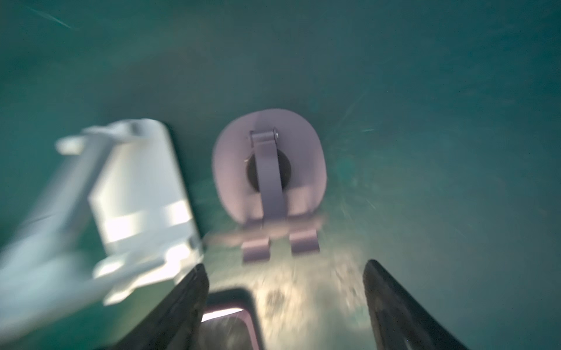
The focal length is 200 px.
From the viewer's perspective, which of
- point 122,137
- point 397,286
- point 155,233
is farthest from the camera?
point 155,233

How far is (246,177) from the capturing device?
0.150m

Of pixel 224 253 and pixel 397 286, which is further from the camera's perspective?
pixel 224 253

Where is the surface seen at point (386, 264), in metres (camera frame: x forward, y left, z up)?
(0.157, -0.084, -0.077)

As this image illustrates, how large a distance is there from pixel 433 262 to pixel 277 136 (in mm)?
156

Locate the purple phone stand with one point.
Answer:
(269,170)

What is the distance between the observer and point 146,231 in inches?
5.86

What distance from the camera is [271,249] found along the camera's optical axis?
0.156 metres

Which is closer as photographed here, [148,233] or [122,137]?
[122,137]

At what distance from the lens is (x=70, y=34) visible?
14.2 centimetres

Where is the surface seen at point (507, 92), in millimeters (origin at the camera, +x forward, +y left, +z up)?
(142, -164, 47)

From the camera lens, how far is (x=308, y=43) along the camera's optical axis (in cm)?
14.0

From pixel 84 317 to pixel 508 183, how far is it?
35.5 cm

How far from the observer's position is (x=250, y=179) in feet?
0.491

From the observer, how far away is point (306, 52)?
5.53 inches

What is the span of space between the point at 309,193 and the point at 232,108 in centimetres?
8.3

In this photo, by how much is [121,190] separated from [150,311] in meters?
0.097

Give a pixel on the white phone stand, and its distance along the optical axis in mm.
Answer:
[136, 187], 146 mm

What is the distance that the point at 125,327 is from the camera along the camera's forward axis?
0.538 feet
